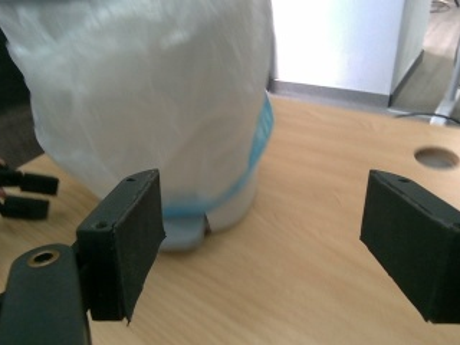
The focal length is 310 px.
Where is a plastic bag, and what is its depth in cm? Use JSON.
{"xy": [145, 69], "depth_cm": 18.7}
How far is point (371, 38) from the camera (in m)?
1.560
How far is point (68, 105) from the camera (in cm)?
20.0
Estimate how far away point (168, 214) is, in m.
0.314
